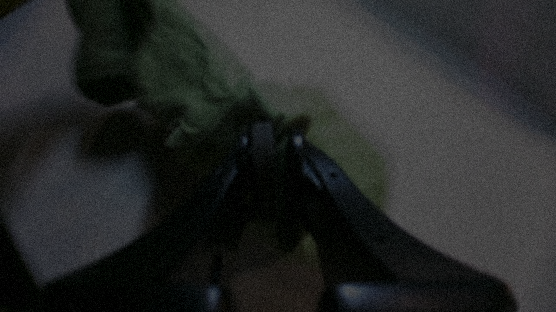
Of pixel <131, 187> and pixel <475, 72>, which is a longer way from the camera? pixel <475, 72>
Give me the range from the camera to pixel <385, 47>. 47.5 centimeters
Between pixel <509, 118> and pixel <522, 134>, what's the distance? 3.7 centimeters
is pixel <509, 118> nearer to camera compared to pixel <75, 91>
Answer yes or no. no
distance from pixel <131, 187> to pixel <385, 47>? 50.0 centimeters
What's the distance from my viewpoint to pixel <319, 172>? 8.2 centimeters
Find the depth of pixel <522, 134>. 41.7 centimeters
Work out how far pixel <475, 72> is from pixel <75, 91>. 69.8 centimeters
